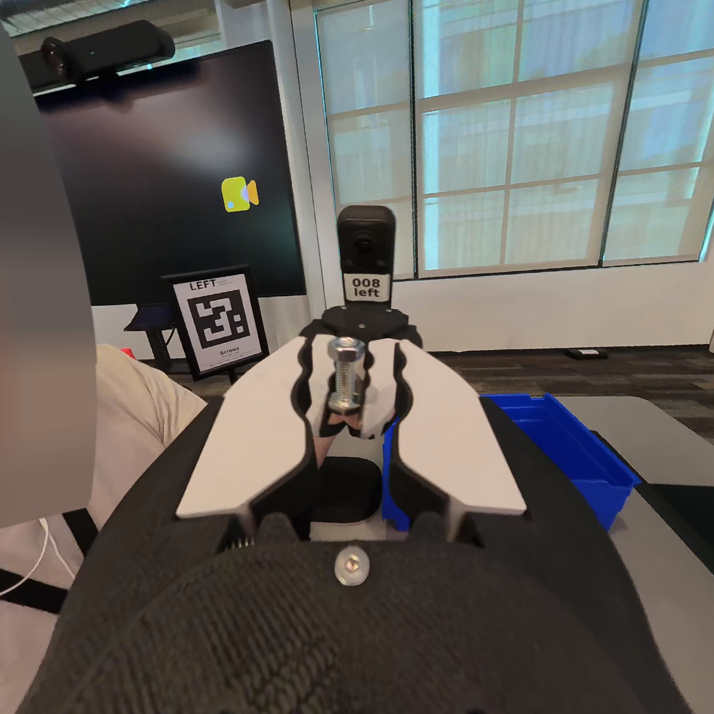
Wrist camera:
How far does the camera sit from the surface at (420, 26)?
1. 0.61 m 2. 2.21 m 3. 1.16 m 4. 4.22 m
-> 2
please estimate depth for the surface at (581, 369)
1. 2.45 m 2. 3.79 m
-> 1
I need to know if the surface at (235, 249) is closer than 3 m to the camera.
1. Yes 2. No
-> 1
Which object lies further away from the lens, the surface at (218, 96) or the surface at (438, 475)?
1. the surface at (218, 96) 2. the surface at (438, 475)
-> 1
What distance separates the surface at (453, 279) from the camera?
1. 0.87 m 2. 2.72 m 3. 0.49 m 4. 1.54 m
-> 2
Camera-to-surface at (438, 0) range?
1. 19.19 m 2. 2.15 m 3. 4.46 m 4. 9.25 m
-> 2
